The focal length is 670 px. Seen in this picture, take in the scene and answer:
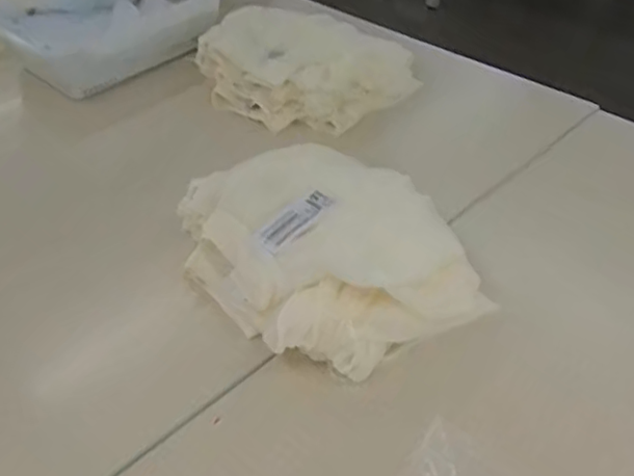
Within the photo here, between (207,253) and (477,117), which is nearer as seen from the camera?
(207,253)

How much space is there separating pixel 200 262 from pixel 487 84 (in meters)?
0.649

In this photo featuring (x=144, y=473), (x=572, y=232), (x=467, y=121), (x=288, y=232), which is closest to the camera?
(x=144, y=473)

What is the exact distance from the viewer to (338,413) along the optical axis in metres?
0.735

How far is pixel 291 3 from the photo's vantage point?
1.342 metres

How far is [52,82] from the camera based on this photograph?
1.188m

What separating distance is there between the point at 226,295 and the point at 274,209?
12.6cm

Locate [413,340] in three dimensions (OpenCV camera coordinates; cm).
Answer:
(11.4, 12.1, 79.8)

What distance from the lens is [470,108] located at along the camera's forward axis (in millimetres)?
1203

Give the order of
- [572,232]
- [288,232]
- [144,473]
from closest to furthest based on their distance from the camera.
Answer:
[144,473]
[288,232]
[572,232]

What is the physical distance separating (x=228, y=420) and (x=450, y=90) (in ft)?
2.445

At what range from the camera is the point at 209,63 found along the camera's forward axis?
1194mm

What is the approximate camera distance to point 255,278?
2.774 feet

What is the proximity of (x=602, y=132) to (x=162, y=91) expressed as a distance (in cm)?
79.4

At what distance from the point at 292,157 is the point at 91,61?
506 millimetres

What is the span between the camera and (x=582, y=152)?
1027mm

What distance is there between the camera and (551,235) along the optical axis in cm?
104.6

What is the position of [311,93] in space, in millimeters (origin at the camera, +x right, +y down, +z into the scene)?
(-9, -239, 1111)

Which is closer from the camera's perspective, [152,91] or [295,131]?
[295,131]

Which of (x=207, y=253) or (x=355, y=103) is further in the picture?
(x=355, y=103)

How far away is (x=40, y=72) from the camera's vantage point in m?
1.180

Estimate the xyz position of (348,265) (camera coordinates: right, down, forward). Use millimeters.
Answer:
(39, 34, 823)

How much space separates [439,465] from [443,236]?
11.49 inches
